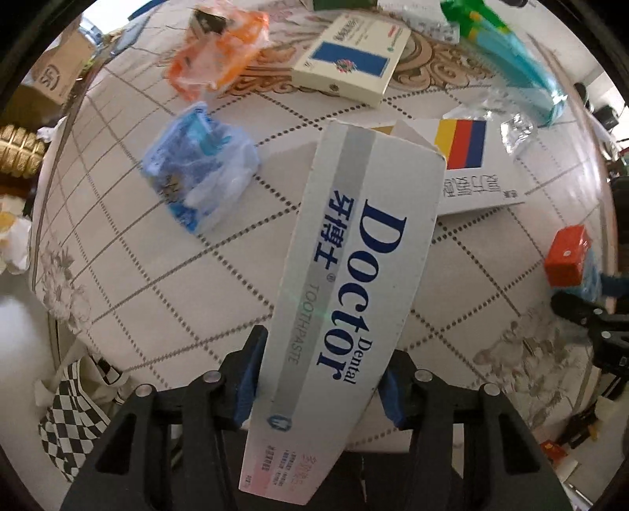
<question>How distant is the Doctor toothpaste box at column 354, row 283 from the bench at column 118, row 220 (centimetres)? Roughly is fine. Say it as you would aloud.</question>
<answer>Twenty-nine centimetres.</answer>
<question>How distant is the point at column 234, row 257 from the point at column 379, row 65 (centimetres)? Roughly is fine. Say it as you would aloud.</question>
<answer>Twenty-six centimetres.</answer>
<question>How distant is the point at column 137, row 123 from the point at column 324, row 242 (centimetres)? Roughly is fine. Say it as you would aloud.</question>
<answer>Thirty-six centimetres.</answer>
